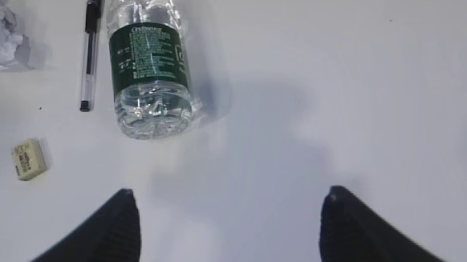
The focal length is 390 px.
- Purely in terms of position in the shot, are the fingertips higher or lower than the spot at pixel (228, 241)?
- higher
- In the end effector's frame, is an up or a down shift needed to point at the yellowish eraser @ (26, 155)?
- down
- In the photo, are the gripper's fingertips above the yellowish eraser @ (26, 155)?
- no
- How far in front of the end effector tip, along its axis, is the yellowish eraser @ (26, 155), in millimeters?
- 213 millimeters
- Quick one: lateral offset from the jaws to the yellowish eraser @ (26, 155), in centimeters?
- left by 18 centimeters
